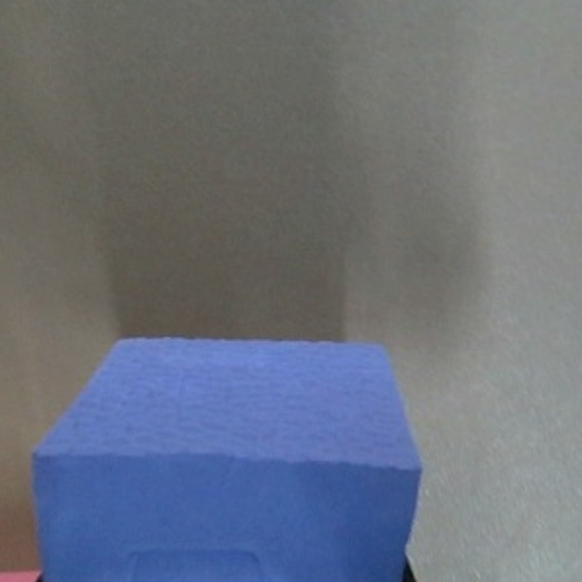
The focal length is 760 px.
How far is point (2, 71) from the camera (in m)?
0.219
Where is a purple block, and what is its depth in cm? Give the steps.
Pixel: (226, 485)
Endpoints: (40, 538), (406, 538)
Apparent size = 406 − 40 = 366 px
Physical size ≈ 5.6 cm
Distance from the camera = focal length × physical size / apparent size = 760 × 5.6 / 366 = 11.6 cm
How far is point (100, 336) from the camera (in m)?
0.225
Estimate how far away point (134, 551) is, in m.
0.116
